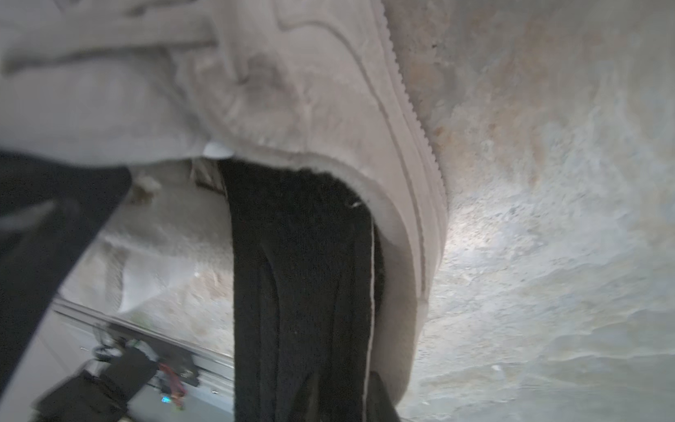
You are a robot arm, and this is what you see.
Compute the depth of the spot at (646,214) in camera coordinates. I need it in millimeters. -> Approx. 135 mm
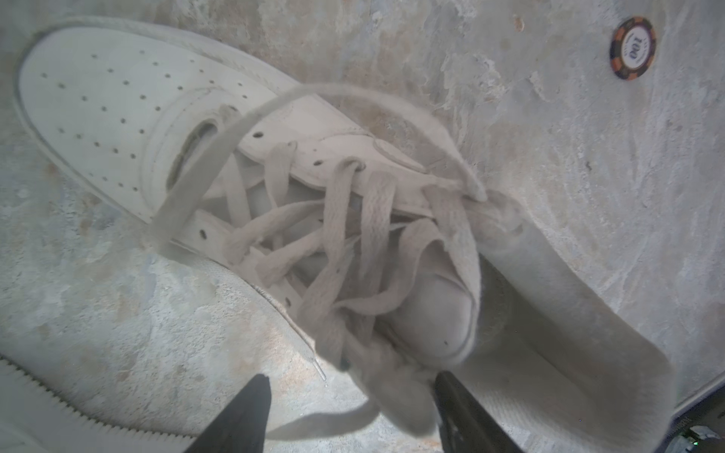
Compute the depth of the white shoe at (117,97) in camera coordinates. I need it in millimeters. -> Approx. 115 mm
